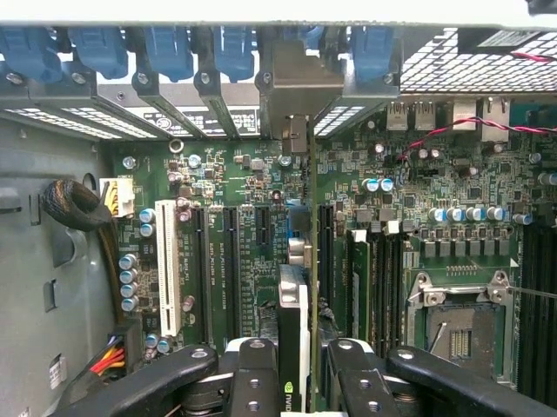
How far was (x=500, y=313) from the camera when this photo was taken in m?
0.241

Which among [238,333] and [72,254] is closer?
[72,254]

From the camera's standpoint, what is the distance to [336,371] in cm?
9.2

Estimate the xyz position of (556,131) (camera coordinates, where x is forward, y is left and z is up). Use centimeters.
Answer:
(22.5, -18.6, 5.4)

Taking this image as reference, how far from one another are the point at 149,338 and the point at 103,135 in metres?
0.132

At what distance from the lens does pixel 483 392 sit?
79 millimetres

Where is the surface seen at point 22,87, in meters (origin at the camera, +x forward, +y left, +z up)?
(0.112, 0.085, 0.042)

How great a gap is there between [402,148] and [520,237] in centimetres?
10.7

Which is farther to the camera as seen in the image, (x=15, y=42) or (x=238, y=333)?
(x=238, y=333)

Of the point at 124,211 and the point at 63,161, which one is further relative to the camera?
the point at 124,211

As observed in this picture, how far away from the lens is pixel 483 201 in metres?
0.234

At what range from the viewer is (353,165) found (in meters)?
0.229

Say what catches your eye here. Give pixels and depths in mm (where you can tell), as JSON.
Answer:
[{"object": "motherboard", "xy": [252, 173], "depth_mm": 226}, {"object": "gpu", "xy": [297, 295]}]

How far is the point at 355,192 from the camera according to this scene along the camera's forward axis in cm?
23.0

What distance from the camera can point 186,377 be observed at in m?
0.087

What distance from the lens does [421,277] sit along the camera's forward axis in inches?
9.31

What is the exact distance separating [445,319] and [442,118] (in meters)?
0.137

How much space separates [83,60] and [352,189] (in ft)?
0.560
